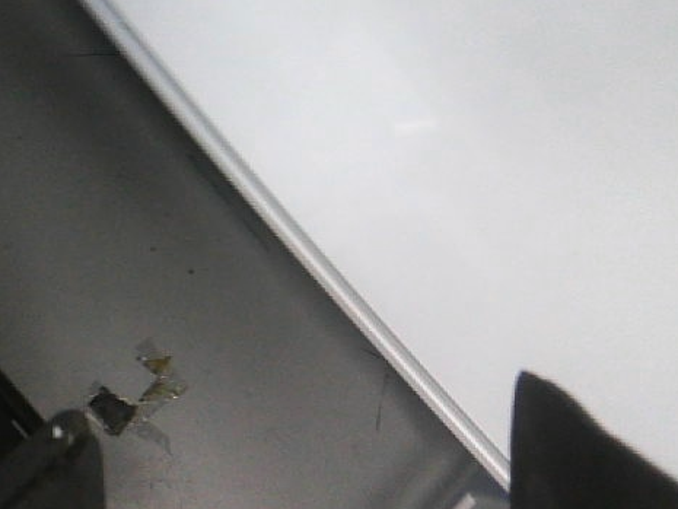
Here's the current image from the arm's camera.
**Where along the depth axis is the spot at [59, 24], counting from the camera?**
Around 43 in

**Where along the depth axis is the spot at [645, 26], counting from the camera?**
Around 12 in

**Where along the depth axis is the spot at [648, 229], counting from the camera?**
Around 13 in

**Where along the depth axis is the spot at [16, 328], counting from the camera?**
Around 39 in

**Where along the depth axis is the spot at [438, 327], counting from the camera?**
Around 17 in

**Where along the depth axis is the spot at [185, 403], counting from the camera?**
Around 41 in

